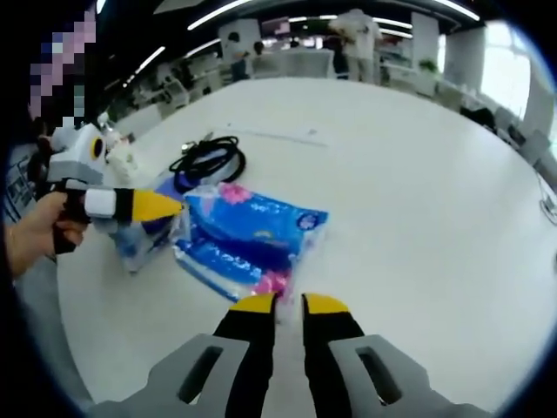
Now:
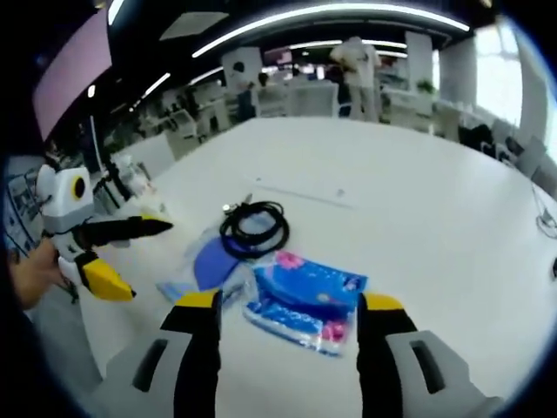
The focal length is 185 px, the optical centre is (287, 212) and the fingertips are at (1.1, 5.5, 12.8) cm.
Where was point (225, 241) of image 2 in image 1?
[176, 179]
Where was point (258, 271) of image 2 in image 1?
[191, 200]
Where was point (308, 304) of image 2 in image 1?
[239, 240]
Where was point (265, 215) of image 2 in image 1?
[222, 151]
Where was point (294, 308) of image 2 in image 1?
[225, 247]
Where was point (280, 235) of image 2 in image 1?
[234, 168]
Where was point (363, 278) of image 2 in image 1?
[323, 214]
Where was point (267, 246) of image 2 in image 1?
[217, 179]
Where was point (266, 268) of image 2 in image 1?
[203, 199]
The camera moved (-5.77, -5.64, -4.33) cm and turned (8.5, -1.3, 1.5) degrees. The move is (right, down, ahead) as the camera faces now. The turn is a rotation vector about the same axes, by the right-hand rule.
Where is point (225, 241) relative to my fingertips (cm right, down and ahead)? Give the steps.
Match in image 1: (176, 179)
Lens distortion: too large to triangulate
Depth by eye: about 27.9 cm
Right of the camera: about -9.8 cm
Down from the camera: about 4.7 cm
From the fingertips = (right, down, depth) - fingertips = (-9.8, 4.7, 27.9) - (1.1, 5.5, 12.8) = (-10.9, -0.8, 15.1) cm
Between the fingers? no
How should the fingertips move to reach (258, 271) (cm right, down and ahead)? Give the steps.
Match in image 1: (191, 200)
Lens distortion: too large to triangulate
Depth by eye: about 21.2 cm
Right of the camera: about -3.4 cm
Down from the camera: about 7.1 cm
From the fingertips = (right, down, depth) - fingertips = (-3.4, 7.1, 21.2) - (1.1, 5.5, 12.8) = (-4.5, 1.6, 8.4) cm
Between the fingers? no
